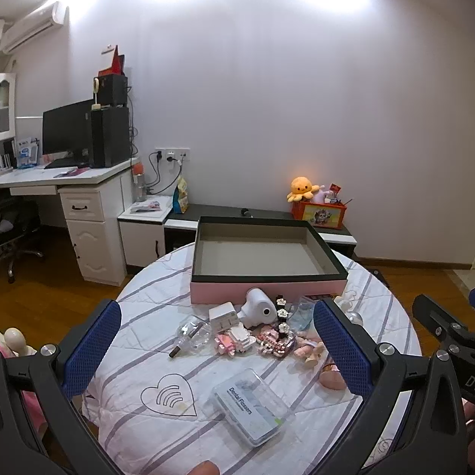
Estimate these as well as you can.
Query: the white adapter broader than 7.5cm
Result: nope
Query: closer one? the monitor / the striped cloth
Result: the striped cloth
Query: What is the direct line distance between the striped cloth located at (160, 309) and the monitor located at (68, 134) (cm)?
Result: approx. 161.6cm
